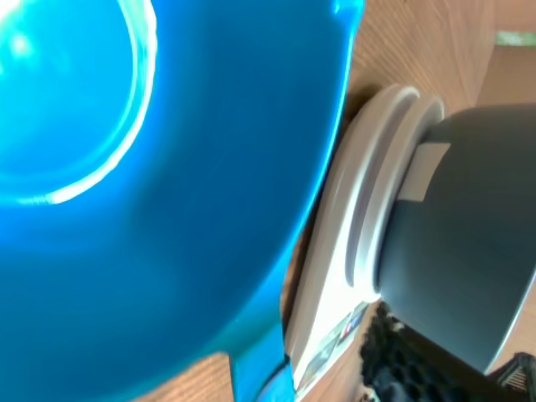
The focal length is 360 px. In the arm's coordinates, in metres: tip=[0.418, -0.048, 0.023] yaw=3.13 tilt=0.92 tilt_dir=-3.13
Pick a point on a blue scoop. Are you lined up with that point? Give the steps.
Blue scoop: at (109, 127)
Where the gripper would land if it went straight down: (145, 277)
Gap right in the image: about -0.006 m
Gap up in the image: about 0.049 m
Image right, in the arm's axes = (cos(yaw), sin(yaw)) = (cos(3.13), sin(3.13)) = (-1.000, 0.012)
Image up, in the arm's axes = (-sin(yaw), cos(yaw)) = (-0.012, -1.000)
Move = gap right * image right + gap up * image up = -0.006 * (-1.000, 0.012) + 0.049 * (-0.012, -1.000) = (0.005, -0.049) m
Target = tip + move = (0.418, -0.048) + (0.005, -0.049) = (0.423, -0.097) m
Length of the move = sqrt(0.005^2 + (-0.049)^2) = 0.049 m
Lined up (within 0.02 m)? 0.049 >= 0.02, so no
